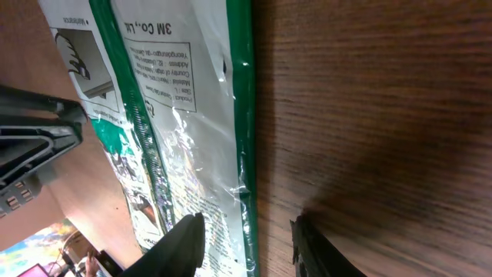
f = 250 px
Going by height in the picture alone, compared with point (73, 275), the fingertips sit higher.
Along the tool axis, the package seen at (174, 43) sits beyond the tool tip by 2.0 centimetres.
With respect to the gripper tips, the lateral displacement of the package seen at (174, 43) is 2.4 centimetres to the left.
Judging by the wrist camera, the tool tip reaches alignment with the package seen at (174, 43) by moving up.
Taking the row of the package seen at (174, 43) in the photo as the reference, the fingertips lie below it.
